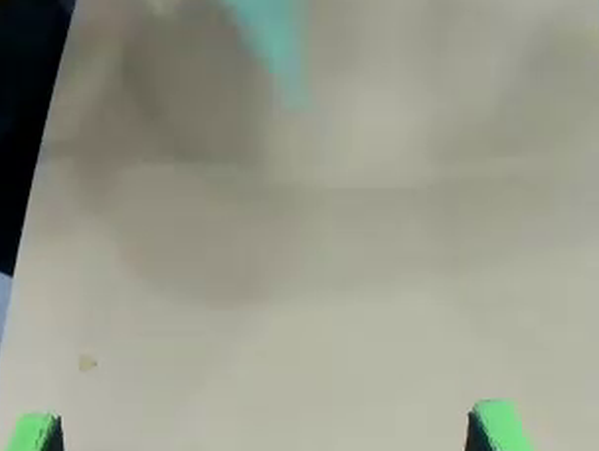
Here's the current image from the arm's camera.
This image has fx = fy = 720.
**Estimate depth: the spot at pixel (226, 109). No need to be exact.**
Depth: 28 inches.

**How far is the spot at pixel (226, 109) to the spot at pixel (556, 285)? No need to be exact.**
Estimated: 14 inches.

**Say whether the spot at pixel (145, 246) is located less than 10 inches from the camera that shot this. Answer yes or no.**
No

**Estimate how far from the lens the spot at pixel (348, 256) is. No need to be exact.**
The depth is 25 inches.

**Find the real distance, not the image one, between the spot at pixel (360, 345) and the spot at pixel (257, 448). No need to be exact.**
I'd say 5 inches.

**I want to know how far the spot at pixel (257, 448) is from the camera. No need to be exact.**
It's about 24 inches away.

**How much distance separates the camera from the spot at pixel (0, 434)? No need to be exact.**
Approximately 26 inches.

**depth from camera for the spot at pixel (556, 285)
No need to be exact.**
The depth is 24 inches.

